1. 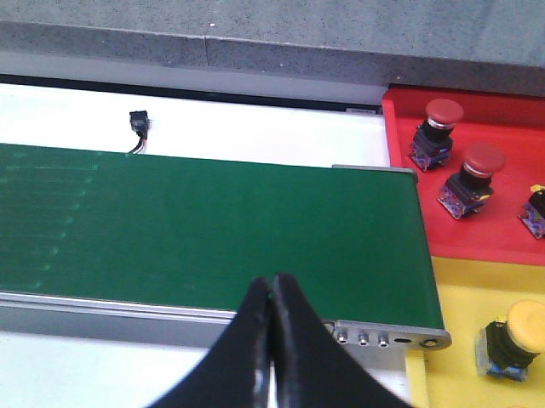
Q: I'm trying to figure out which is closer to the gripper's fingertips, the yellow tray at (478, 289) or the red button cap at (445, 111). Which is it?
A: the yellow tray
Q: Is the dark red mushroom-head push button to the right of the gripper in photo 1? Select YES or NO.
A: YES
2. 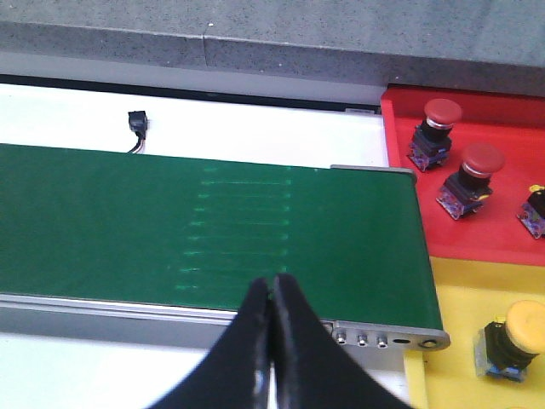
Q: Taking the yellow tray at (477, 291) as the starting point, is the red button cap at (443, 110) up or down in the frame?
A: up
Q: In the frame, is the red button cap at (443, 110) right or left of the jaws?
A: right
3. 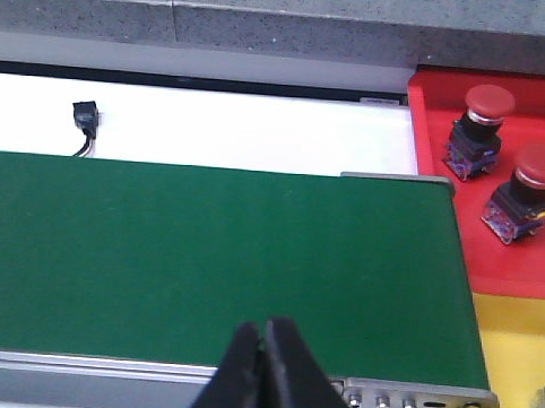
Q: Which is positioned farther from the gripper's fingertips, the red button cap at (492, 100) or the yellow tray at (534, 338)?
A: the red button cap
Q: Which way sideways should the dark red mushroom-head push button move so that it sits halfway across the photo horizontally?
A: left
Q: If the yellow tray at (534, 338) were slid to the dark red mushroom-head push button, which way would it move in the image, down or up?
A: up
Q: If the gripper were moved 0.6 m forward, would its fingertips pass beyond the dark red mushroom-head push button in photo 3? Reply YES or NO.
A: YES
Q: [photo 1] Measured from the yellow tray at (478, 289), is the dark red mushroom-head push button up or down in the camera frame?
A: up
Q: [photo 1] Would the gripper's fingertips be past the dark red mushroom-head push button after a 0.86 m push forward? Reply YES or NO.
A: YES
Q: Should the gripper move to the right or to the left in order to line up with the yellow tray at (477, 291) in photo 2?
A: right
